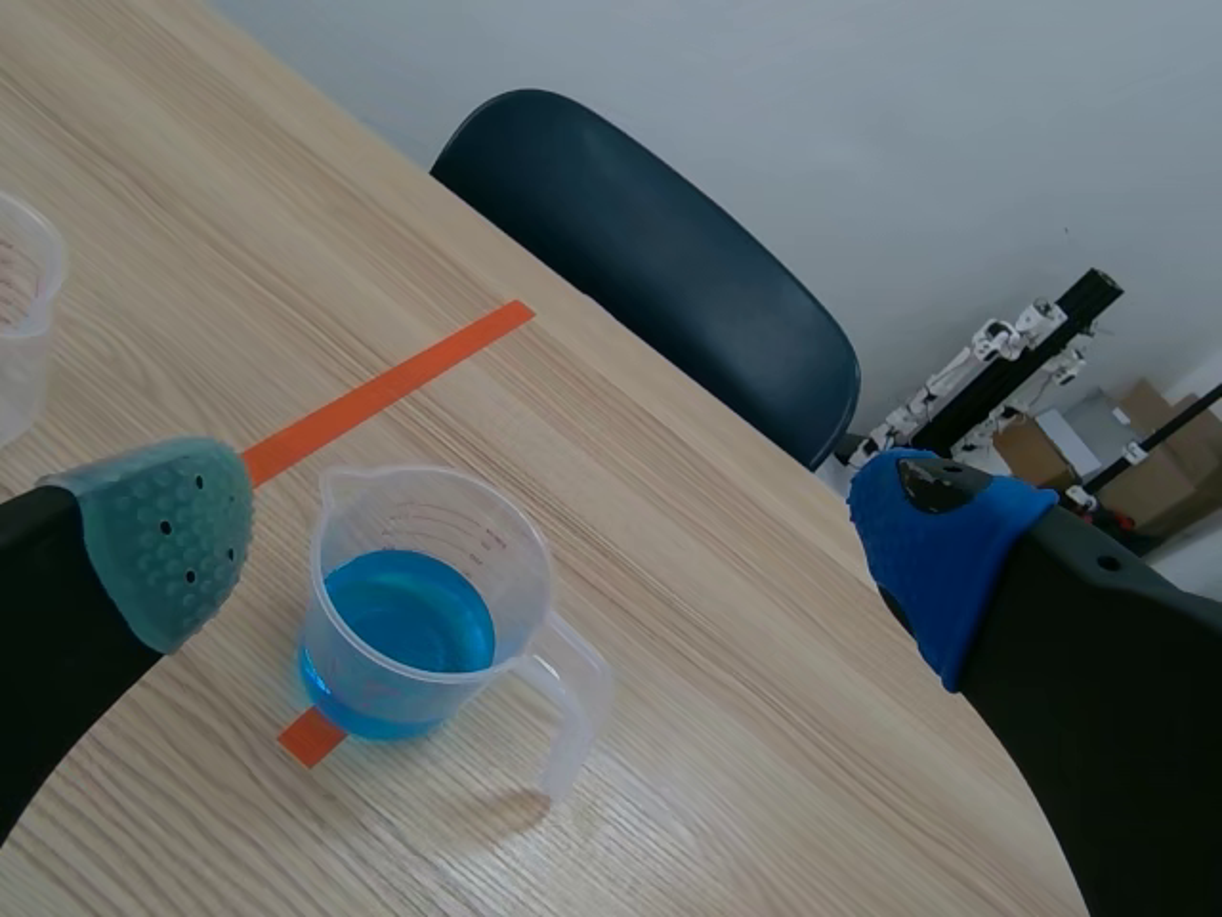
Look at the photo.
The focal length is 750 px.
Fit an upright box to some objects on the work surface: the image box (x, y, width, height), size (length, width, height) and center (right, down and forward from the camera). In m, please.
1. clear plastic measuring cup: [300, 466, 313, 333], [0.133, 0.089, 0.086], [-0.063, 0.073, 0.315] m

